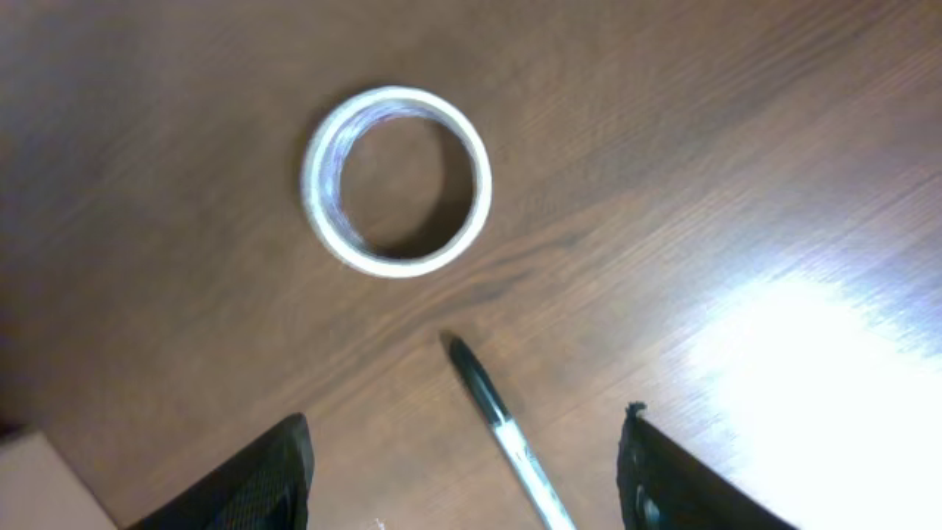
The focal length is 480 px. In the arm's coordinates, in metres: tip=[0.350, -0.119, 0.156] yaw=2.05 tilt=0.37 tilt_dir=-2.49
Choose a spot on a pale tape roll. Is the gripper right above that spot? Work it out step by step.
Pale tape roll: pixel (384, 103)
Going straight down, the gripper lands at: (488, 309)
Error right in the picture ≈ -0.052 m
Error up in the picture ≈ 0.105 m
Picture right, in the arm's axes = (cos(yaw), sin(yaw)) = (cos(2.05), sin(2.05)) = (-0.461, 0.887)
Picture up, in the arm's axes = (-sin(yaw), cos(yaw)) = (-0.887, -0.461)
Move = error right · picture right + error up · picture up = -0.052 · (-0.461, 0.887) + 0.105 · (-0.887, -0.461) = (-0.069, -0.095) m
New position = tip + move = (0.350, -0.119) + (-0.069, -0.095) = (0.281, -0.214) m
Distance to move = √((-0.069)² + (-0.095)²) = 0.117 m
Lined up (within 0.02 m)? 0.117 ≥ 0.02, so no
